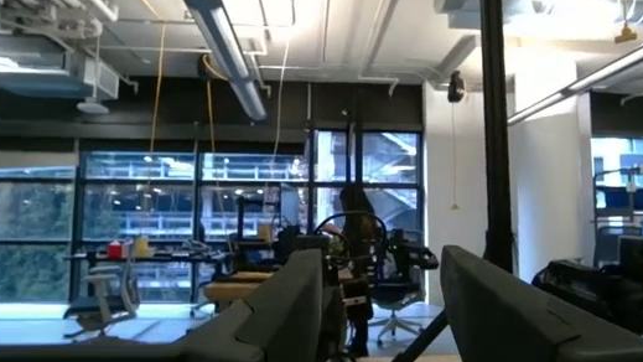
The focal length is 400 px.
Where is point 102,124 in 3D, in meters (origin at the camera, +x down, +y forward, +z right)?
(-0.683, 5.023, -2.662)

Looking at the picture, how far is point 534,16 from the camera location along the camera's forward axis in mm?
3460

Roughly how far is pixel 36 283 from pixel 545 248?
5.841m

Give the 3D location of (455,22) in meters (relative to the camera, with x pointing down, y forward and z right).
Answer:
(-1.462, 3.696, 1.242)

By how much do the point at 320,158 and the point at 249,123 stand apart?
998mm

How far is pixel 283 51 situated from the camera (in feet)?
15.135

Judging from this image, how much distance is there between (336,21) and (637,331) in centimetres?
389.1

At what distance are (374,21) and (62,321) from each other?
4445mm

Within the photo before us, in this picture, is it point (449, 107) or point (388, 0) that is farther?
point (449, 107)

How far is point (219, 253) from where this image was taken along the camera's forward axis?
4.526 m

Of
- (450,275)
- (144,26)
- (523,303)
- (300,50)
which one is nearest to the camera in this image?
(523,303)

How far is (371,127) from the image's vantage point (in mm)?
5295

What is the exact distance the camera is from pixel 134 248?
13.576 ft

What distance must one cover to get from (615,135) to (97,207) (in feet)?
21.142

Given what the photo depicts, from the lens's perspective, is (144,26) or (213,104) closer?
(144,26)

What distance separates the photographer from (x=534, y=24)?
3.590 metres

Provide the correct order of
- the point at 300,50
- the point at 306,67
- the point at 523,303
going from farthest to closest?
the point at 306,67 > the point at 300,50 > the point at 523,303

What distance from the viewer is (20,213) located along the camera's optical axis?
4732 millimetres

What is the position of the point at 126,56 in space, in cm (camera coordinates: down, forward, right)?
(-139.5, 464.8, -217.8)

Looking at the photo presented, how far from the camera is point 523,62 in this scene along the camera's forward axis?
14.912ft

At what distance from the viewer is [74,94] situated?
479.7 centimetres

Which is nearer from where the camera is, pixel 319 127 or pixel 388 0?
pixel 388 0

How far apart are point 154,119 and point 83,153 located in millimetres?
910
